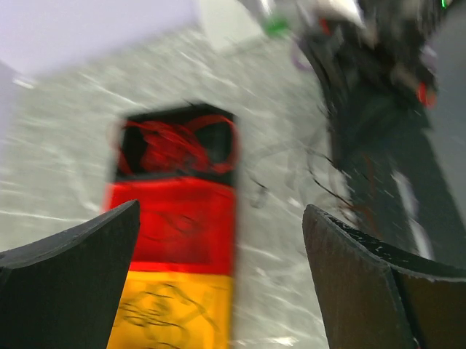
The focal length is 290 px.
- For this image, determine the depth of the yellow bin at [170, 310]. Answer in centimetres. Digits only.
= 41.1
- Estimate how far the yellow bin sits to the left or right of the gripper tips. Answer in centimetres.
= 8.3 to the left
